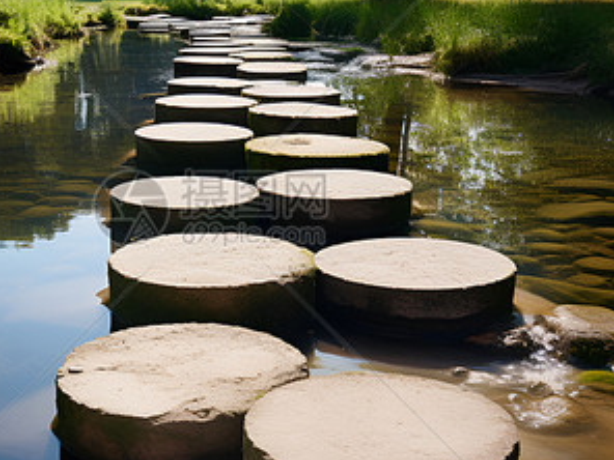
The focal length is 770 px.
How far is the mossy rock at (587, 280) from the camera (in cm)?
382.0
